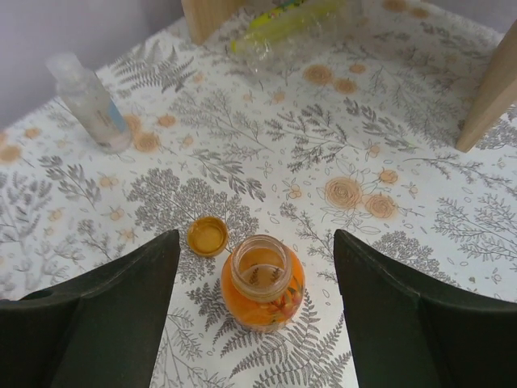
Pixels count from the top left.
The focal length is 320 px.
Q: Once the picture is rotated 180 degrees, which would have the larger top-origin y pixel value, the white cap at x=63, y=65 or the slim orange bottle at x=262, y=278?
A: the white cap
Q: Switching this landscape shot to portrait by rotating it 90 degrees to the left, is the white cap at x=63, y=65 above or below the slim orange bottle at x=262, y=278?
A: below
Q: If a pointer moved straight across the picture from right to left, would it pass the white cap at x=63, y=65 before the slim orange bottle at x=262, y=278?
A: no
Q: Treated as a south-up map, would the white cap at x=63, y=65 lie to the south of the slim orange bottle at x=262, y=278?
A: yes
